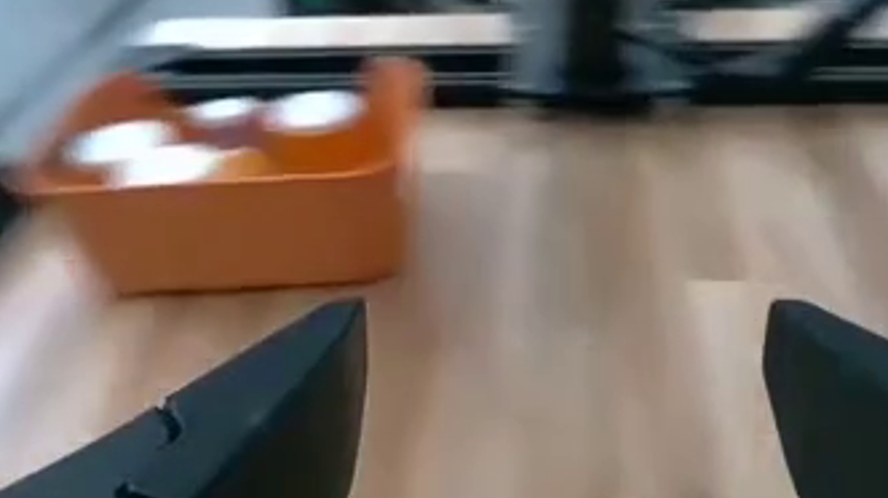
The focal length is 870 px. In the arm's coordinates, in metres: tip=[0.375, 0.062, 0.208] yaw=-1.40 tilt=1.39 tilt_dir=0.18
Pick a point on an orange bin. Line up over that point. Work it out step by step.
Orange bin: pixel (279, 228)
Going straight down, the gripper lands: below the image
Gap right in the image ≈ -0.133 m
Gap up in the image ≈ 0.284 m
Image right, in the arm's axes = (cos(yaw), sin(yaw)) = (cos(-1.40), sin(-1.40)) = (0.170, -0.985)
Image up, in the arm's axes = (-sin(yaw), cos(yaw)) = (0.985, 0.170)
Move = gap right × image right + gap up × image up = -0.133 × (0.170, -0.985) + 0.284 × (0.985, 0.170) = (0.257, 0.179) m
New position = tip + move = (0.375, 0.062) + (0.257, 0.179) = (0.632, 0.241) m
Distance to move = √(0.257² + 0.179²) = 0.313 m
Lined up to begin with (within 0.02 m)? 0.313 ≥ 0.02, so no
